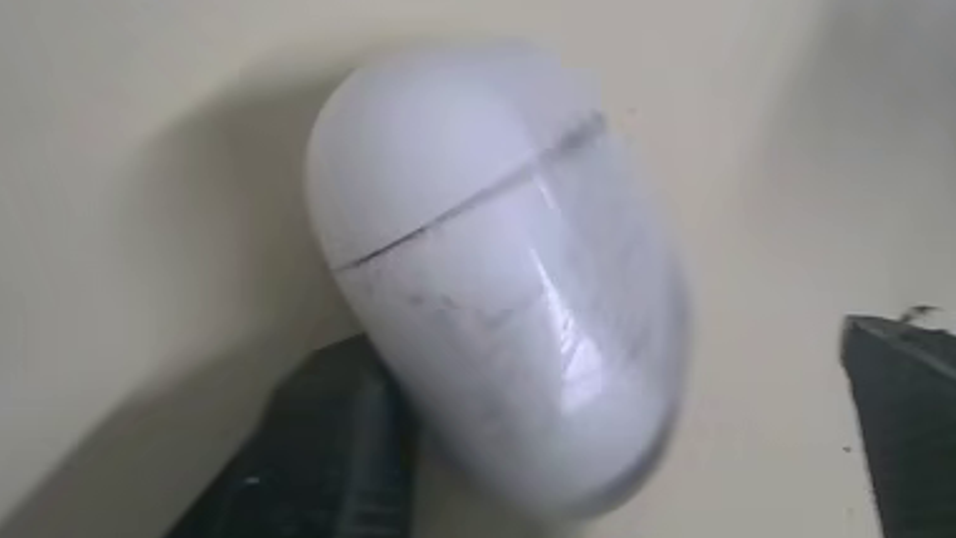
<question>Quick one: depth of the earbud case?
[1] 0.148 m
[2] 0.082 m</question>
<answer>[2]</answer>
<question>What is the true length of the earbud case, not its size in pixels?
[1] 0.076 m
[2] 0.043 m</question>
<answer>[2]</answer>
